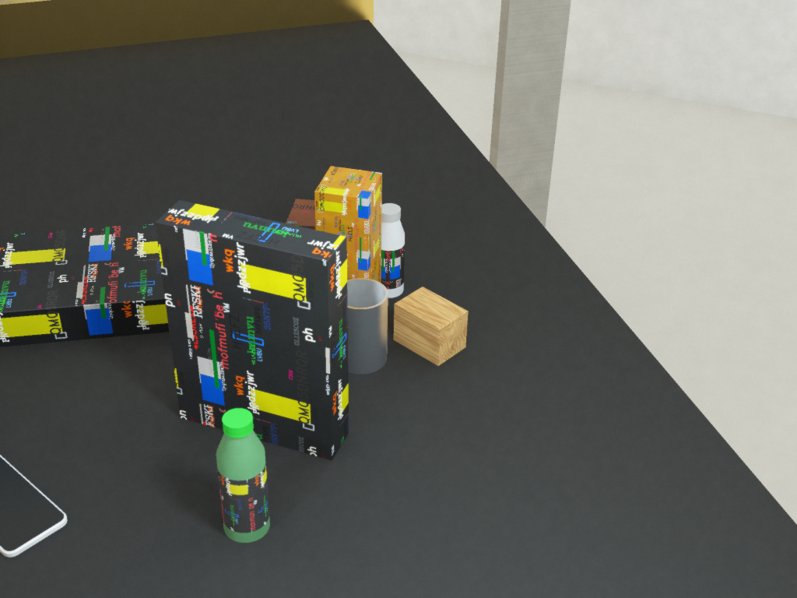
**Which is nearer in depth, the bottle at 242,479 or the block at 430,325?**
the bottle

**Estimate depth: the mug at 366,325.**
about 1.33 meters

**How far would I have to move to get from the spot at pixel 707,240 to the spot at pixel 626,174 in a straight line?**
about 0.46 meters

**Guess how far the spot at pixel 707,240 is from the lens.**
about 3.33 meters

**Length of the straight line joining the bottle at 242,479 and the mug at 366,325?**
about 0.31 meters

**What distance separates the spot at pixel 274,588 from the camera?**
about 1.10 meters

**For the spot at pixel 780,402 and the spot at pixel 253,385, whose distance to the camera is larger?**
the spot at pixel 780,402

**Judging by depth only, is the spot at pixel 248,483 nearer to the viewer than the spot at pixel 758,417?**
yes

